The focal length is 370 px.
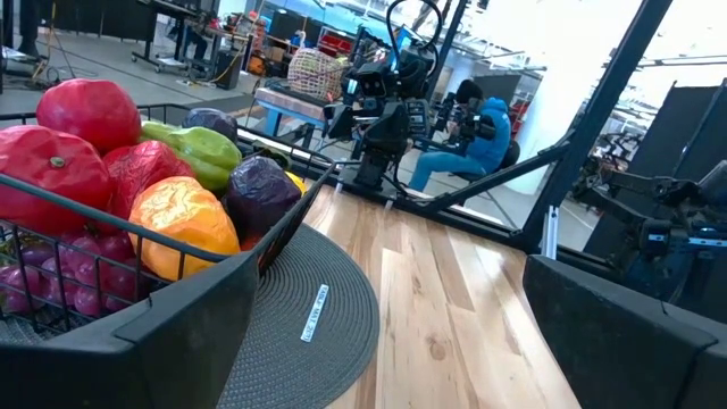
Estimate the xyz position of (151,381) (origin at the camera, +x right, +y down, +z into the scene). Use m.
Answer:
(-0.036, 0.029, 0.061)

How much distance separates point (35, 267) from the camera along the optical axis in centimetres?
23.1

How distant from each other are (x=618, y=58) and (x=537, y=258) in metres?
0.741

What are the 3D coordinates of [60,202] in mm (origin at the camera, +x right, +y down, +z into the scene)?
(-159, -3, 190)

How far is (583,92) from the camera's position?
436.9cm

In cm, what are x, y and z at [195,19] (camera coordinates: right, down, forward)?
(-201.6, -222.9, 432.3)

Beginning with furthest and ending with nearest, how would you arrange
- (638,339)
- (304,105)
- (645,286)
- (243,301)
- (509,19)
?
1. (509,19)
2. (304,105)
3. (645,286)
4. (243,301)
5. (638,339)

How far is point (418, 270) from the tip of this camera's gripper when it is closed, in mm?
437

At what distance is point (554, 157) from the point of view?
2.355 feet

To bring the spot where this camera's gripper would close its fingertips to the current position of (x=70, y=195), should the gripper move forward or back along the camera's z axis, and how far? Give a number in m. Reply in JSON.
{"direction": "forward", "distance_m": 0.112}

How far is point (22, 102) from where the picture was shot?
2.834m

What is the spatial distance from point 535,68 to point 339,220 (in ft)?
15.390

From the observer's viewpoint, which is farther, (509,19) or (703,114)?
(509,19)

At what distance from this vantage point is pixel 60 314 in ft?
0.833

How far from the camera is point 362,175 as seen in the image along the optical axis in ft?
2.480

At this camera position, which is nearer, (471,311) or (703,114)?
(471,311)

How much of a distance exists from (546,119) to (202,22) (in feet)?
14.277

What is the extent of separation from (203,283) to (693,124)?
3.390 m

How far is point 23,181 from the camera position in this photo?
20.8 centimetres

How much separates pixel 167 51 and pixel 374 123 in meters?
5.016

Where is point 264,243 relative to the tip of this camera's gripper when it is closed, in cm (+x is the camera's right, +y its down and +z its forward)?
(-7.1, 0.2, 11.1)

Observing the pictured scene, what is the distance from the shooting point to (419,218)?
74.3cm

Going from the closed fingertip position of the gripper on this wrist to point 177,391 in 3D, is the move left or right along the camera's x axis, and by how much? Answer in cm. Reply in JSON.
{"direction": "left", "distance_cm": 4.5}

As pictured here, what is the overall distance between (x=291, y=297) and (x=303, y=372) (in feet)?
0.315

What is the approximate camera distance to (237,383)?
0.888ft

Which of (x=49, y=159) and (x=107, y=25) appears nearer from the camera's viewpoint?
(x=49, y=159)

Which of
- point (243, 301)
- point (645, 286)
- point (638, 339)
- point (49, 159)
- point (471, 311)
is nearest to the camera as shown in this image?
point (638, 339)
